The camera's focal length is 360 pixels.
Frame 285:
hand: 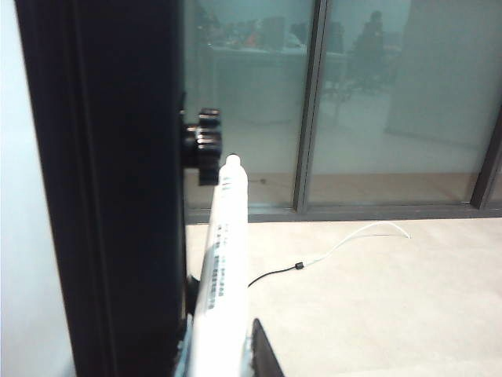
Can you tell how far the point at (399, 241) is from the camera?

1.81 meters

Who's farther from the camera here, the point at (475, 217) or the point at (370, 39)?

the point at (475, 217)

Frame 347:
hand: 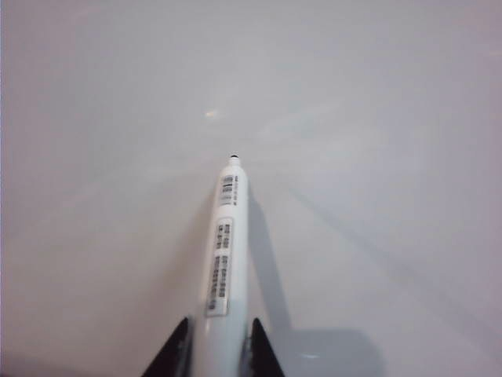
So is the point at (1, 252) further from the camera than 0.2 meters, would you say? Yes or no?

yes

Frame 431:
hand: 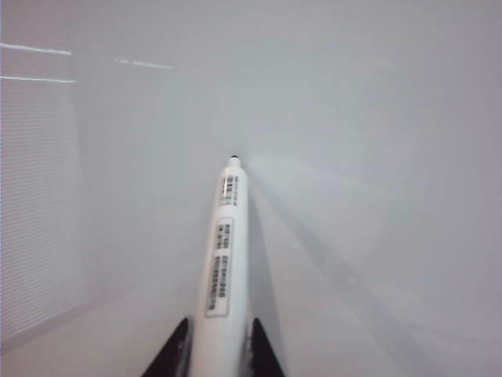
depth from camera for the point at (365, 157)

0.16 meters

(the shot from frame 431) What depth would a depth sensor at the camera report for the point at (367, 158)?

0.16 meters

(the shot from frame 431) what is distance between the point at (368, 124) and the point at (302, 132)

0.03 meters

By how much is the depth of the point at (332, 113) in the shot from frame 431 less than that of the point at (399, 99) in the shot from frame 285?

1.50 meters

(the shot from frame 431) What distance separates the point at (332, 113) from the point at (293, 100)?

0.02 meters

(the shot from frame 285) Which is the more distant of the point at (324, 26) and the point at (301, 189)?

the point at (301, 189)

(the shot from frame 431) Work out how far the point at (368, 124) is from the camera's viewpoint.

0.16 meters

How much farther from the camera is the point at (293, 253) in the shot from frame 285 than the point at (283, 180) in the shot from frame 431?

1.48 meters

